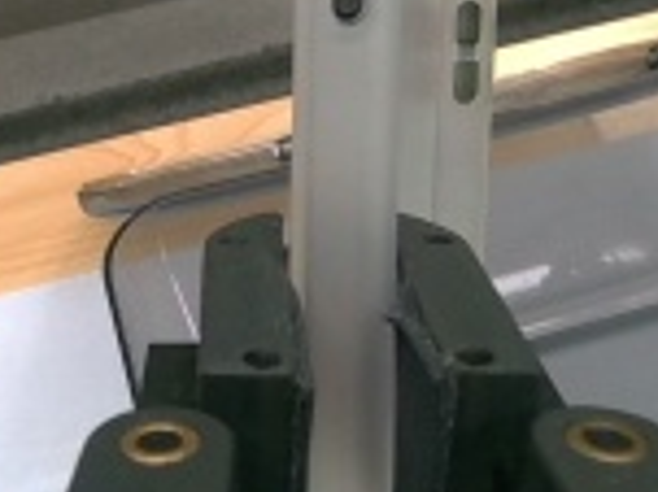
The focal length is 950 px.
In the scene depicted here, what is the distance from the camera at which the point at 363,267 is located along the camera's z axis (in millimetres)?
91

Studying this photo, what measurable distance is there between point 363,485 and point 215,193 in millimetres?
143

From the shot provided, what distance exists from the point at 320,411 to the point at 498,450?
0.069ft

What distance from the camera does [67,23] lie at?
1557 millimetres

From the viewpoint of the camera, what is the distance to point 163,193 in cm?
22.6

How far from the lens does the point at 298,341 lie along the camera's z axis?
0.09m

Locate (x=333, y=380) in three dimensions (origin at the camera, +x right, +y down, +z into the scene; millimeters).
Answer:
(0, 13, 93)

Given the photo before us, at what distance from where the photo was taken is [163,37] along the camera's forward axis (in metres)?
1.52

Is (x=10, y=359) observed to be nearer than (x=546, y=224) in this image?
Yes

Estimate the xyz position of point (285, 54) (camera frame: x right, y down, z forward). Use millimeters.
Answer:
(-72, -299, 1476)

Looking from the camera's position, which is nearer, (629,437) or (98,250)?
(629,437)

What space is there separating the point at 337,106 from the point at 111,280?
0.13 meters

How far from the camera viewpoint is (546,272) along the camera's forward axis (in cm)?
33.5

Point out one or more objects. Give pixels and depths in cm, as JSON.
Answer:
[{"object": "phone case", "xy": [390, 45], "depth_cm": 8.2}]

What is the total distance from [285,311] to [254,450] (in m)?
0.01

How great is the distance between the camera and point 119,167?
408 mm

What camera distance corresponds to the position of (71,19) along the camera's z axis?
156.3cm

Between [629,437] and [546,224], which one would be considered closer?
[629,437]
